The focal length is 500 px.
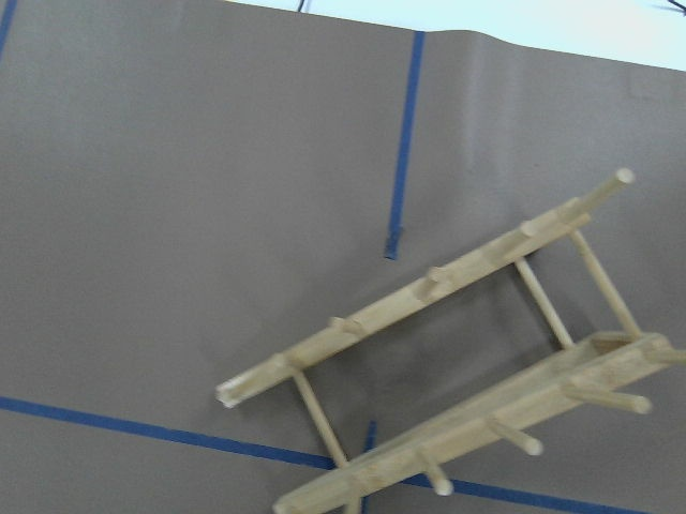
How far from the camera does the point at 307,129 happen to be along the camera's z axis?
46.6 centimetres

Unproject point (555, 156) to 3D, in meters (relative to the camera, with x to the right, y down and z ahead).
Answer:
(0.193, -0.093, 0.451)

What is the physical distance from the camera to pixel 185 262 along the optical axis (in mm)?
451

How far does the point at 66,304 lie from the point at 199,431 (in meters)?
0.167

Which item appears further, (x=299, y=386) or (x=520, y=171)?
(x=520, y=171)

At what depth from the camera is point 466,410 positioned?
39.0 cm

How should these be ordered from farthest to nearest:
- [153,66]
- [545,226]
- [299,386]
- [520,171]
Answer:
[153,66] > [520,171] > [299,386] > [545,226]

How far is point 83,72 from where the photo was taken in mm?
484

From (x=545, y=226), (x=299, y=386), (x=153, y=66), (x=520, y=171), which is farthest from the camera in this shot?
(x=153, y=66)

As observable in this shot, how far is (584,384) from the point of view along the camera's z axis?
332 mm

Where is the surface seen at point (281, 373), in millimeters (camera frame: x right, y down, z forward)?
(-51, 94, 410)

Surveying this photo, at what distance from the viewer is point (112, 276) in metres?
0.451

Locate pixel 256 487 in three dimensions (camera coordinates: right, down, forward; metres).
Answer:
(-0.072, 0.192, 0.418)

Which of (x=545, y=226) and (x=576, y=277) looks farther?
(x=576, y=277)

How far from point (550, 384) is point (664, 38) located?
48.3 centimetres

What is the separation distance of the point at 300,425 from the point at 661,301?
328 mm

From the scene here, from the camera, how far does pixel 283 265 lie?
447 mm

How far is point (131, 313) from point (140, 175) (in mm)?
129

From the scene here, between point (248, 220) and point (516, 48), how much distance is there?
29.9cm

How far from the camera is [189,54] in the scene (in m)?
0.483

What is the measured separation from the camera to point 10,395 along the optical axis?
1.437 feet

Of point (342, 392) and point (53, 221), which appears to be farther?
point (53, 221)

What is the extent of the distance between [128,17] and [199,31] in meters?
0.075
